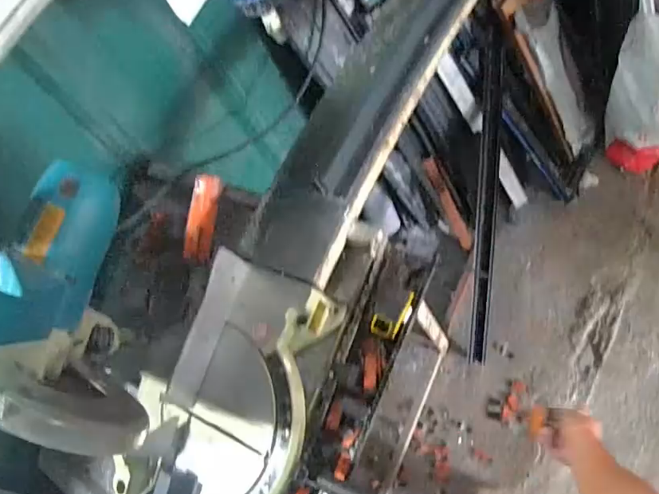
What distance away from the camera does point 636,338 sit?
1231mm

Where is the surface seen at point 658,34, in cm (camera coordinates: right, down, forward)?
(72.7, -54.2, 88.5)

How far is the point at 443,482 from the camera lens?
125.3 cm

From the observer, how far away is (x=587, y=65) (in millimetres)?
1422

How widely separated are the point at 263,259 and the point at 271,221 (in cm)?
6.0

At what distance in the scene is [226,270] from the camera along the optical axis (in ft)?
2.152

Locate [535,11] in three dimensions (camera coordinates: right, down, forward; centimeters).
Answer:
(53.6, -69.5, 119.5)

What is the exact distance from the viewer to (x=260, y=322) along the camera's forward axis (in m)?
0.663

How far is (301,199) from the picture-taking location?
707mm

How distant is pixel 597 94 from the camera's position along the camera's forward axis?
1441 millimetres

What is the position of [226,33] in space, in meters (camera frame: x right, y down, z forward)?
(-0.253, -0.479, 1.019)

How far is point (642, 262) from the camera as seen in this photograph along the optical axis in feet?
4.300

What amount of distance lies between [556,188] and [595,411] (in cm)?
70.3

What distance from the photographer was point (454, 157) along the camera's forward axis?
133.7 centimetres
